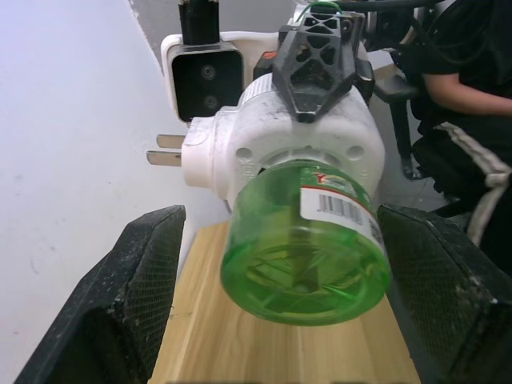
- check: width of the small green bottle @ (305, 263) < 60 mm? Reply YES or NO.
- YES
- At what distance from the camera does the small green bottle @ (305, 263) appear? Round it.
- 8 cm
